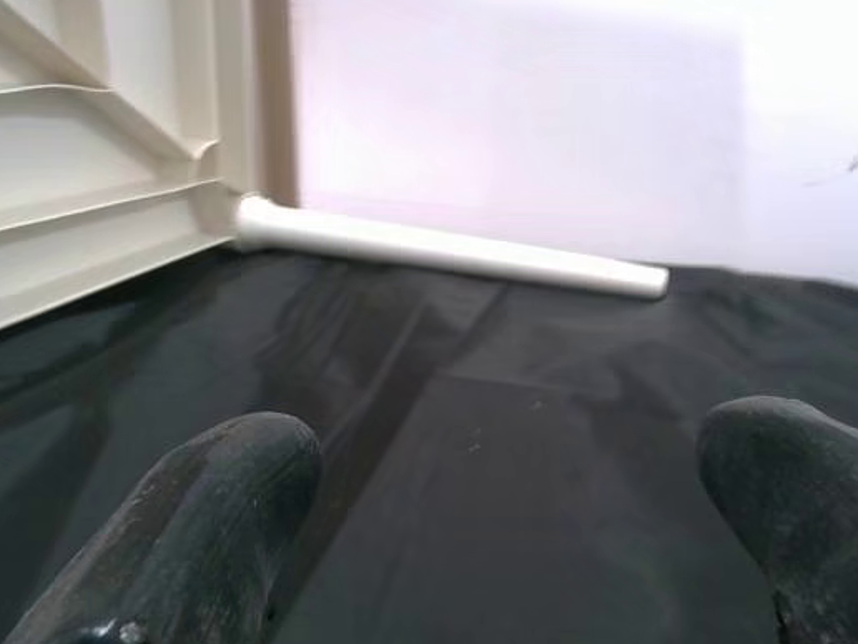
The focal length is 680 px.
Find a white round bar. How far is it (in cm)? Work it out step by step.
Location: (266, 223)
Edge pixels: (237, 221), (666, 272)
Size in pixels = √((666 - 237)² + (272 - 221)²) = 432 px
True size ≈ 35.8 cm
Distance from the camera = focal length × true size / size in pixels = 680 × 35.8 / 432 = 56.4 cm
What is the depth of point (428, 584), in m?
0.219
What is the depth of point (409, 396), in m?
0.350
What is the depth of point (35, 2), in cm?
35.9
